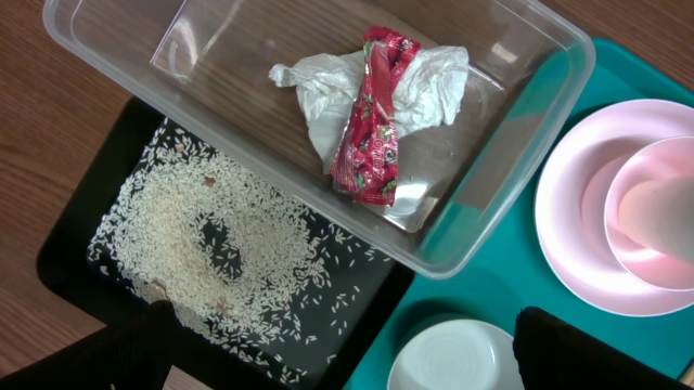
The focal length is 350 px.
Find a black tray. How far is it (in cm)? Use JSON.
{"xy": [85, 288], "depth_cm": 31.4}
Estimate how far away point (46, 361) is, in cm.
6.1
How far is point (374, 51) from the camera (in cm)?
25.5
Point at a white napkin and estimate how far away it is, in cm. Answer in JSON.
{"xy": [326, 76], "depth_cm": 26.1}
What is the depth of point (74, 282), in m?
0.313
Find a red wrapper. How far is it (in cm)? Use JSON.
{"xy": [364, 163], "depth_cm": 26.8}
